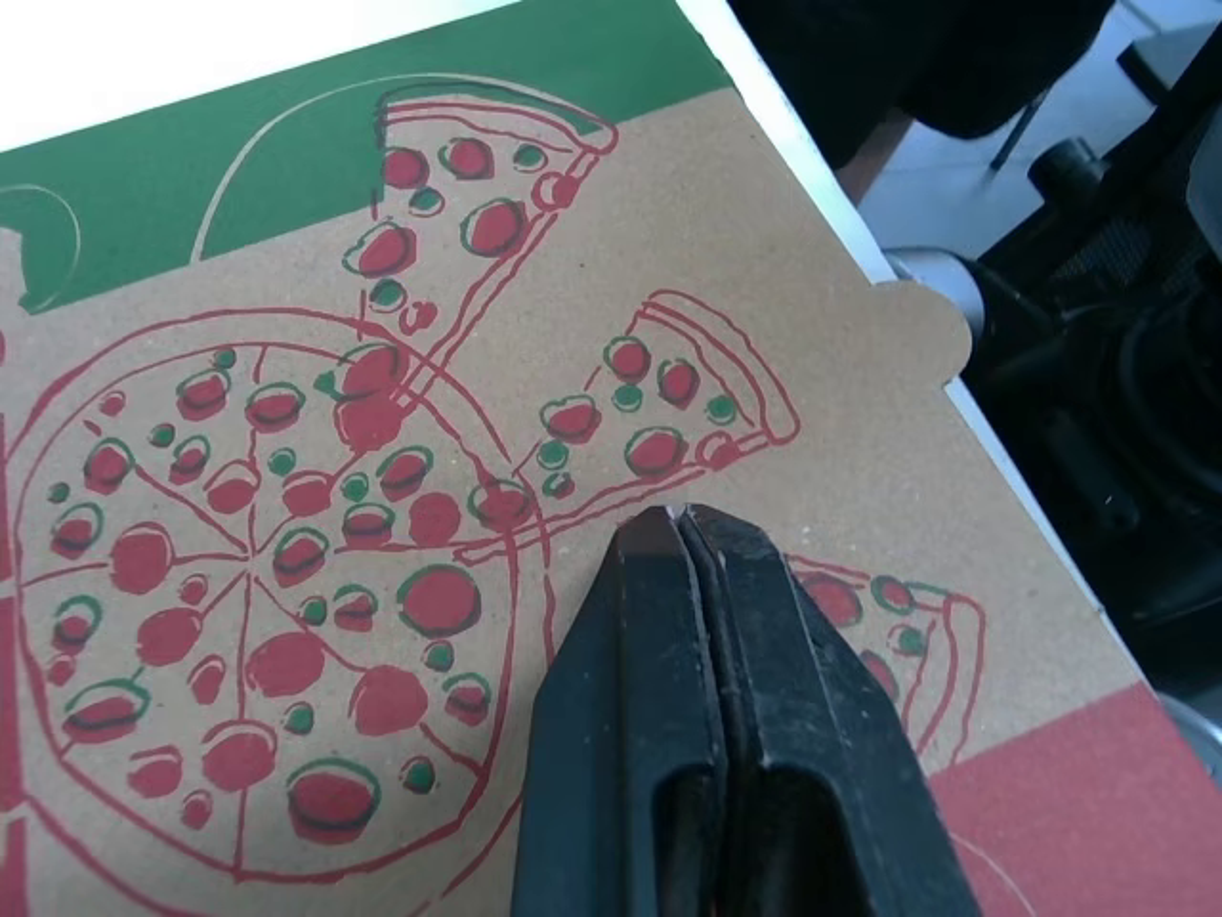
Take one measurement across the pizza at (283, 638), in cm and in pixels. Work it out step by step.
True size: about 8.4 cm
Endpoints: (265, 309), (297, 880)
Size in pixels = sqrt((297 - 265)^2 + (880 - 309)^2) = 572 px
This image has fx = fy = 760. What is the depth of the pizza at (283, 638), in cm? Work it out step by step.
Distance from the camera = focal length * true size / size in pixels = 760 * 8.4 / 572 = 11.2 cm
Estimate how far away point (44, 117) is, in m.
0.143
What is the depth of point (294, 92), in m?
0.142
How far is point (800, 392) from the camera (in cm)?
11.2
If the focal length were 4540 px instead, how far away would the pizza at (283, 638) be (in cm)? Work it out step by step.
Distance from the camera = focal length * true size / size in pixels = 4540 * 8.4 / 572 = 66.7 cm
